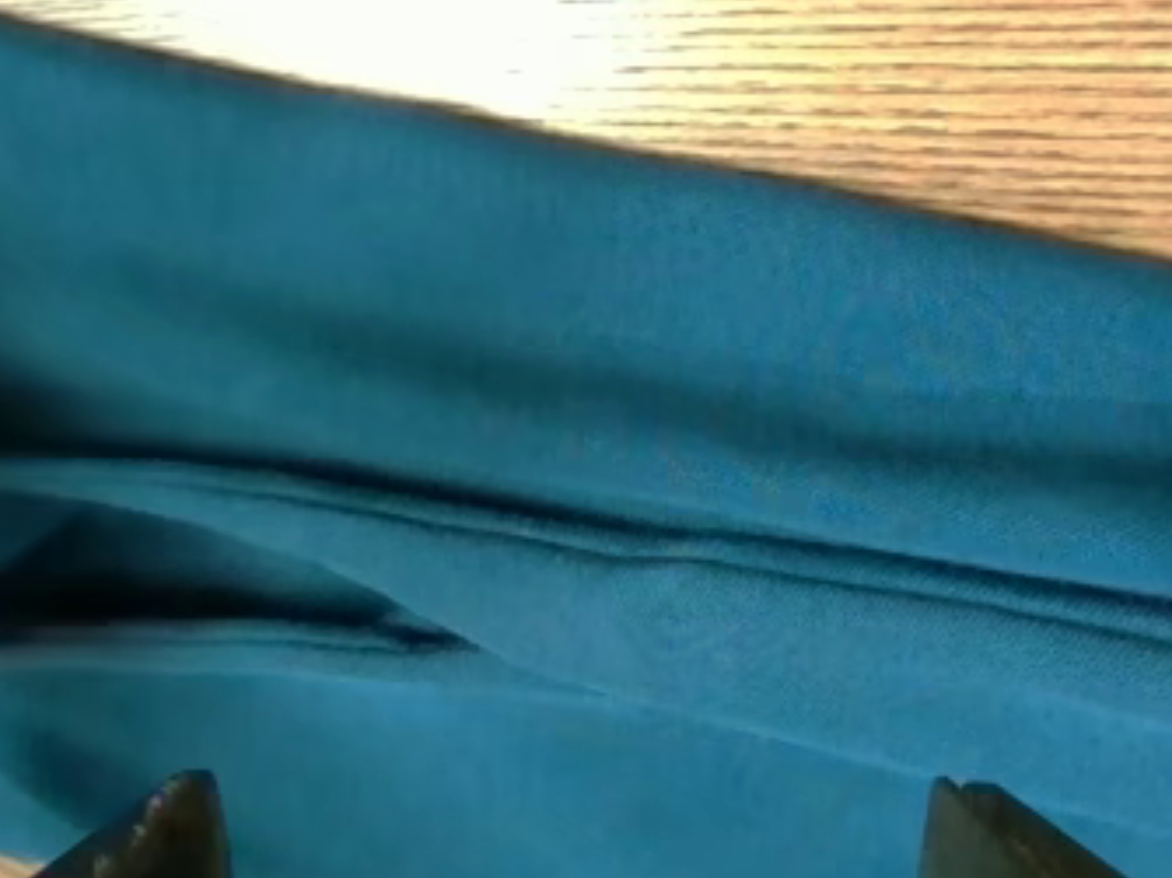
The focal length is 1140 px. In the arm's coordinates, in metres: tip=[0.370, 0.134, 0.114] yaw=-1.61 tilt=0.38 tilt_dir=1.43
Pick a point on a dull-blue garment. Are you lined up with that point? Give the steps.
Dull-blue garment: at (134, 414)
Where the gripper would land: (854, 385)
Error right in the picture ≈ -0.166 m
Error up in the picture ≈ -0.034 m
Picture right, in the arm's axes = (cos(yaw), sin(yaw)) = (cos(-1.61), sin(-1.61)) = (-0.039, -0.999)
Picture up, in the arm's axes = (-sin(yaw), cos(yaw)) = (0.999, -0.039)
Move = error right · picture right + error up · picture up = -0.166 · (-0.039, -0.999) + (-0.034) · (0.999, -0.039) = (-0.027, 0.167) m
New position = tip + move = (0.370, 0.134) + (-0.027, 0.167) = (0.343, 0.301) m
Distance to move = √((-0.027)² + 0.167²) = 0.169 m
Lined up (within 0.02 m)? 0.169 ≥ 0.02, so no
